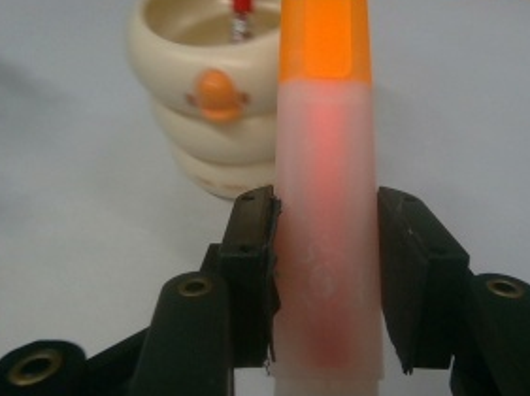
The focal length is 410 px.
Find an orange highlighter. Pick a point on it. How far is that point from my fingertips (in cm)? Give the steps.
Where the fingertips would meet: at (316, 225), depth ~ 11.2 cm
Orange highlighter: at (327, 319), depth ~ 8.1 cm
Forward = object depth - fingertip depth = 8.1 - 11.2 = -3.1 cm
Right of the fingertips ~ 0.0 cm
Down from the fingertips ~ 1.7 cm
Total distance = sqrt(forward**2 + right**2 + down**2) = sqrt((-3.1)**2 + 0.0**2 + 1.7**2) = 3.5 cm
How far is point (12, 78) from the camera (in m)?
0.328
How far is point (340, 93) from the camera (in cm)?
8.9
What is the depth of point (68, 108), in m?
0.301
